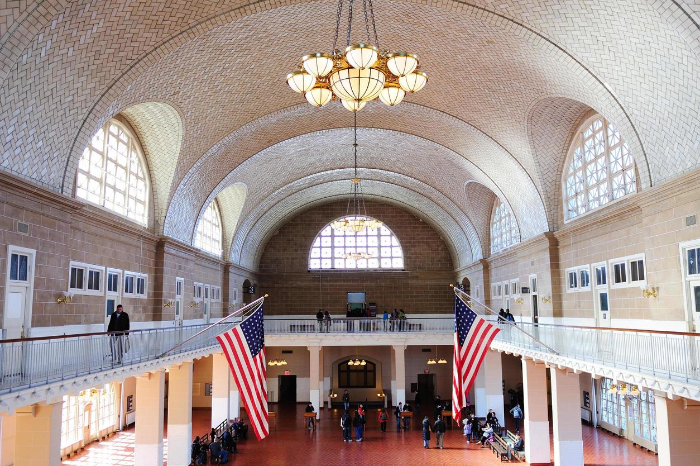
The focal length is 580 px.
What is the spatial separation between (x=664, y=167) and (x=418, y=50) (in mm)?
7332

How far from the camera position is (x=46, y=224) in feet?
42.0

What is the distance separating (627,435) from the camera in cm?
2191

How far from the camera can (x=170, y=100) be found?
16.4 m

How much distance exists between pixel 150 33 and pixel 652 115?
11.3 m

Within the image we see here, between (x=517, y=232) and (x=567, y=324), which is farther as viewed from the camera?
(x=517, y=232)

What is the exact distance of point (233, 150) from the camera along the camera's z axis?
21829 millimetres

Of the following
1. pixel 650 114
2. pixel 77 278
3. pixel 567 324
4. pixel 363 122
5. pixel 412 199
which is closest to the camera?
pixel 650 114

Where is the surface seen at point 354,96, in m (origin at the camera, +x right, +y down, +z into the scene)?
(0.07, -2.12, 8.89)

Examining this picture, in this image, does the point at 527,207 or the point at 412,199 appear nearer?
the point at 527,207

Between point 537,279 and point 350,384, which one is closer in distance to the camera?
point 537,279

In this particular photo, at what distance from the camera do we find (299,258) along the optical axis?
37.8 metres

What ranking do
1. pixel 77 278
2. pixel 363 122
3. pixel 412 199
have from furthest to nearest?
1. pixel 412 199
2. pixel 363 122
3. pixel 77 278

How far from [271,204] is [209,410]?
1217 centimetres

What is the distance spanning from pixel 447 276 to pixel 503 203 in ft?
45.6

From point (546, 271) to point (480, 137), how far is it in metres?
5.35

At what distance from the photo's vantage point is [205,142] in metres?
19.6

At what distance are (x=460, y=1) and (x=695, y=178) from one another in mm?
6317

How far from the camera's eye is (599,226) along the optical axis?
17.0 metres

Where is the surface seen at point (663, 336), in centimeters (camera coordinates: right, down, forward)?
(581, 191, 1067)

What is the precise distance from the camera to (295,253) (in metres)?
37.9

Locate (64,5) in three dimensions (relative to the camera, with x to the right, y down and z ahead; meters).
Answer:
(-5.22, -4.16, 10.50)

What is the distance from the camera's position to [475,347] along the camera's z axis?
526 inches
